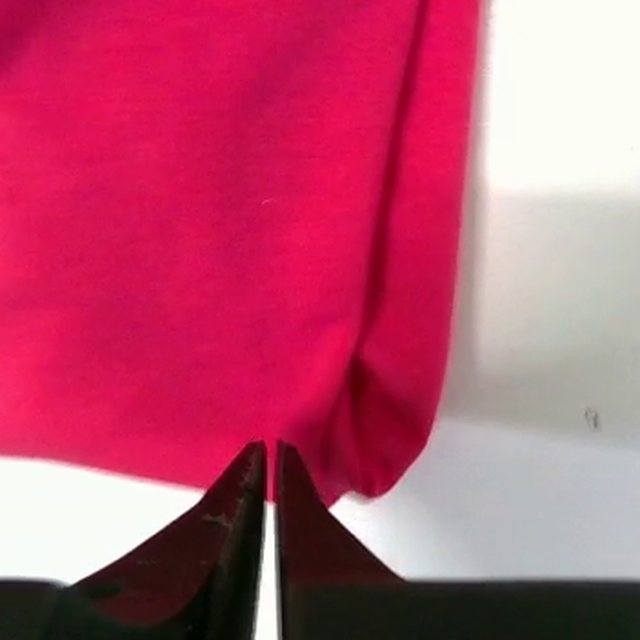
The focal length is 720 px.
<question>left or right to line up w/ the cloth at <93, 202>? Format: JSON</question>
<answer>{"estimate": "left"}</answer>
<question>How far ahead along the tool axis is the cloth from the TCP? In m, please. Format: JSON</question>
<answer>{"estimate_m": 0.045}</answer>
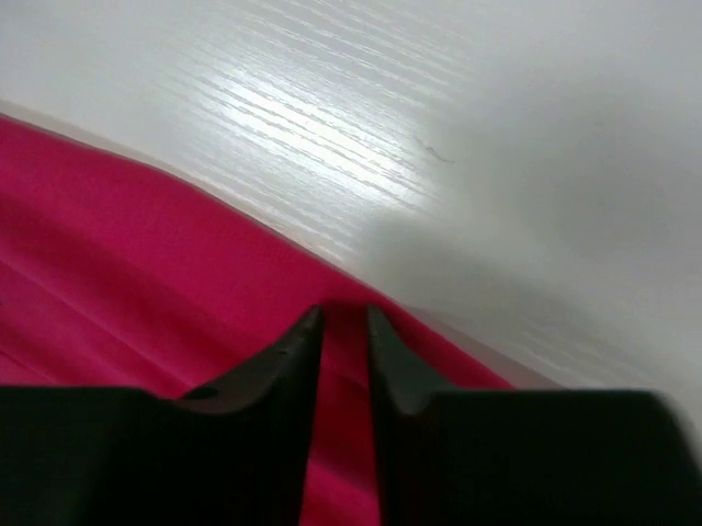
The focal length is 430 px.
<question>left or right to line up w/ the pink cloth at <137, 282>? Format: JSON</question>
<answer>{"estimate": "left"}</answer>
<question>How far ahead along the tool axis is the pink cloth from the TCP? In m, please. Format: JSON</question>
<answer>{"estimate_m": 0.013}</answer>
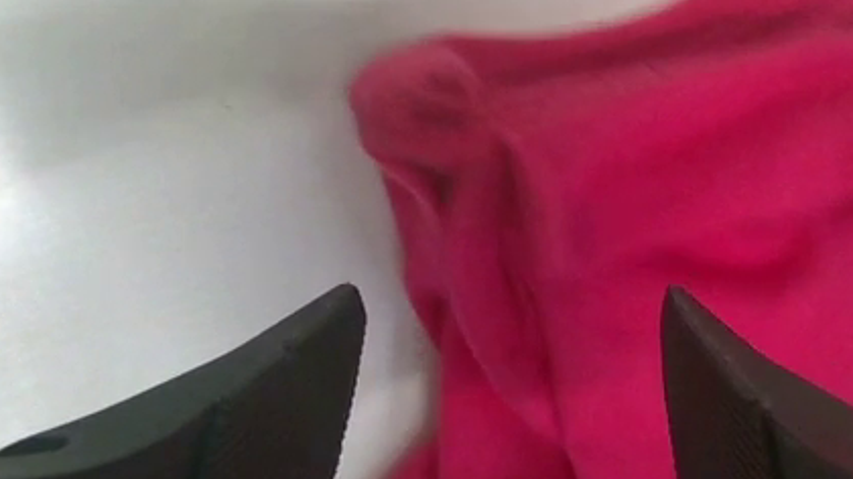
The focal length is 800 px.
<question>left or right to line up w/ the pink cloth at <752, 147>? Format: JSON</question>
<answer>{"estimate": "right"}</answer>
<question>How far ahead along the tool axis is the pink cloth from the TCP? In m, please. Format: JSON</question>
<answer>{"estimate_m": 0.059}</answer>
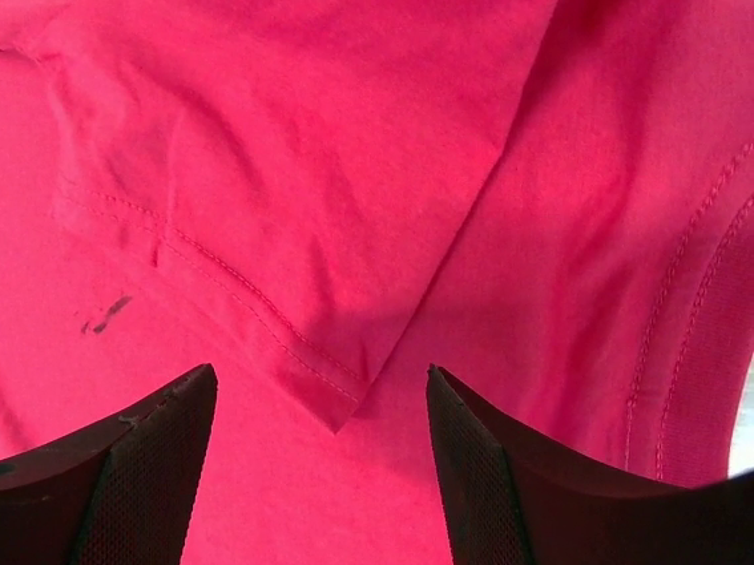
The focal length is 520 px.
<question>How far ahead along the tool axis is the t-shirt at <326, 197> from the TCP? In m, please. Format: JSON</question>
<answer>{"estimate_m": 0.060}</answer>
